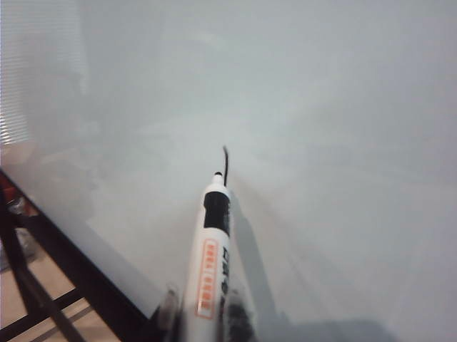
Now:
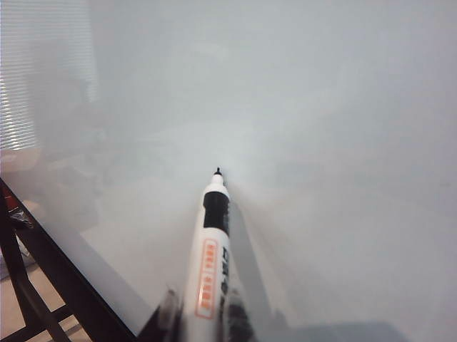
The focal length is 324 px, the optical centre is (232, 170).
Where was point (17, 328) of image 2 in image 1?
[18, 317]
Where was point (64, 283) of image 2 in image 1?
[71, 268]
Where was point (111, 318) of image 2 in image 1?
[118, 299]
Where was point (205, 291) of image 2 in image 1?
moved
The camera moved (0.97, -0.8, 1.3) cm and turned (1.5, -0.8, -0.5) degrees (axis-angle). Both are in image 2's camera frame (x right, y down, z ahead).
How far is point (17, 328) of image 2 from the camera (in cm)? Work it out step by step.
In image 1: (18, 317)
Lens distortion: small
Without the rotation = (18, 317) rotated by (-1.5, 0.8, 0.5) degrees = (21, 324)
Parallax in x = 21 - 17 = 4 px, too small to triangulate
Depth by eye ≈ 120.8 cm
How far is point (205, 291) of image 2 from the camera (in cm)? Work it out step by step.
In image 1: it moved, so can't triangulate
Depth by eye ≈ 9.0 cm
